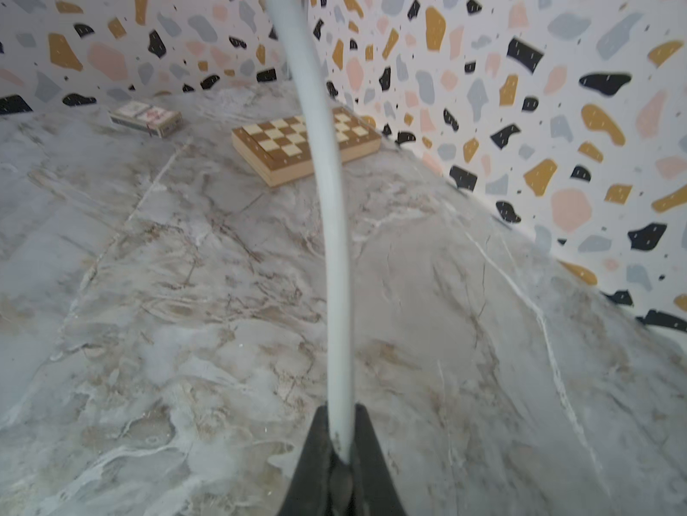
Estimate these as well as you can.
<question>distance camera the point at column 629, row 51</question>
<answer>34.1 cm.</answer>
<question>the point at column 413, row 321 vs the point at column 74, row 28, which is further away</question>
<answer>The point at column 74, row 28.</answer>
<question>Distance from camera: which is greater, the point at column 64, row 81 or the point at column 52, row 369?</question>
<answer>The point at column 64, row 81.</answer>
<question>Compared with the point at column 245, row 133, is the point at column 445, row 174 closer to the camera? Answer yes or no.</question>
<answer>No.</answer>
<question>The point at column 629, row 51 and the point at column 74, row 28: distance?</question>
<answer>82.4 cm.</answer>
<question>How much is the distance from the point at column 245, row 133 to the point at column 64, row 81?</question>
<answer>36.8 cm.</answer>
